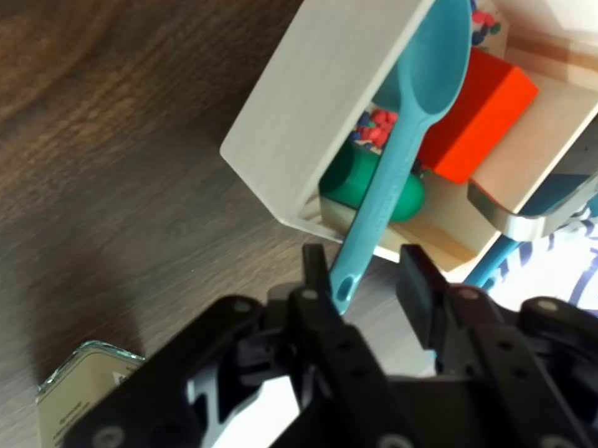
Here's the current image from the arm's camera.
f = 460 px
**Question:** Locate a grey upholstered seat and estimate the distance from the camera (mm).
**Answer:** The camera can't see the grey upholstered seat from here.

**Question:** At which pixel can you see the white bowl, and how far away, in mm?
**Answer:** This image doesn't seem to have a white bowl in it.

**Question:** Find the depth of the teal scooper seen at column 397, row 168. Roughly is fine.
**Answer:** 166 millimetres

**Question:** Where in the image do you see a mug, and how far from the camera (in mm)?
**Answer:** I can't spot any mug.

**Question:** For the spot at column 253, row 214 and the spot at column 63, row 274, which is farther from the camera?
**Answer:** The spot at column 253, row 214

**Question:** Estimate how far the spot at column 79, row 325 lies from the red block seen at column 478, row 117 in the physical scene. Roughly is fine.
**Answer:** 215 millimetres

